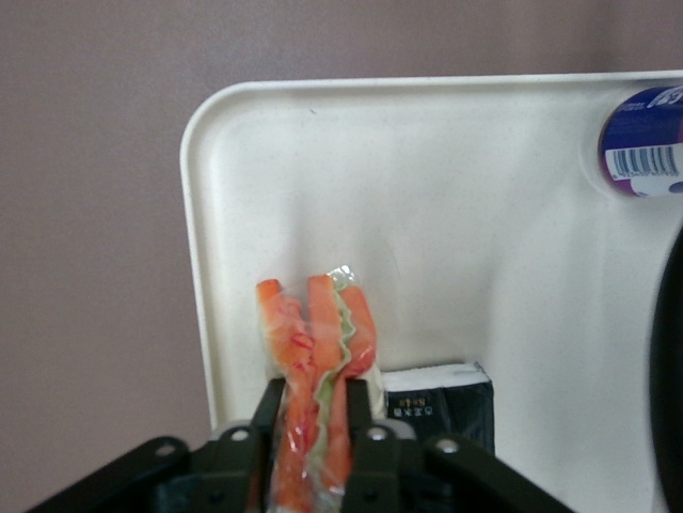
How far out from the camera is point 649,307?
218mm

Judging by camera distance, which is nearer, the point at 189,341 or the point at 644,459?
the point at 189,341

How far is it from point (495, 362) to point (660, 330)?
0.09m

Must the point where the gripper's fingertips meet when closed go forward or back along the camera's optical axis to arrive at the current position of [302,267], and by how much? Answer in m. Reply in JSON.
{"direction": "forward", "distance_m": 0.044}

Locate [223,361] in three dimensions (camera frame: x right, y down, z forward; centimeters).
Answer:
(-6.1, 5.2, 20.4)

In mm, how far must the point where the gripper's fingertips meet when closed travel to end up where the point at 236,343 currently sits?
66

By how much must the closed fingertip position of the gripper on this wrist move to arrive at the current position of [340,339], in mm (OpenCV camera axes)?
(8, -21, 8)

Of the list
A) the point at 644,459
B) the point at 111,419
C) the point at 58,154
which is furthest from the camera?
the point at 644,459

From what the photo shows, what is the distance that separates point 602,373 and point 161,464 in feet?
0.74

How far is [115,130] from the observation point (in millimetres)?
184

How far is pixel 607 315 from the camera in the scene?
217 millimetres

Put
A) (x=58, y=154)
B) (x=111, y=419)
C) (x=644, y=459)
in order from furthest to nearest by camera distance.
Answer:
(x=644, y=459), (x=111, y=419), (x=58, y=154)

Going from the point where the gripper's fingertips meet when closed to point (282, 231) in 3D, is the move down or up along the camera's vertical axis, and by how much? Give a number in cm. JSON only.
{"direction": "up", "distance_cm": 6.5}

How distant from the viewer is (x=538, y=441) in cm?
22.8

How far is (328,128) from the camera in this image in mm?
188

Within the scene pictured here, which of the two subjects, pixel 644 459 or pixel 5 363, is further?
pixel 644 459

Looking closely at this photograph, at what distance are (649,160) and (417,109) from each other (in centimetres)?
10.1

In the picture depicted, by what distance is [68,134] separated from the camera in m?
0.18

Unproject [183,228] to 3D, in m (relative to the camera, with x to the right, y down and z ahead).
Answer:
(-0.077, -0.014, 0.194)

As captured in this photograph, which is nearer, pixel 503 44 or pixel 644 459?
pixel 503 44

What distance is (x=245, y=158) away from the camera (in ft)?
0.61

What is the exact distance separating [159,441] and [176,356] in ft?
0.35

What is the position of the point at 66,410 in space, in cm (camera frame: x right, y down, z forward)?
(-14.2, 7.8, 20.6)

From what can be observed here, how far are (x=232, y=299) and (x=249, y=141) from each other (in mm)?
75

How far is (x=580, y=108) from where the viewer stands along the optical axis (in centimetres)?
19.5

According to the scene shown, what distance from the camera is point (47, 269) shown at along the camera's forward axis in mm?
193

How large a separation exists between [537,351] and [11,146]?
0.27 m
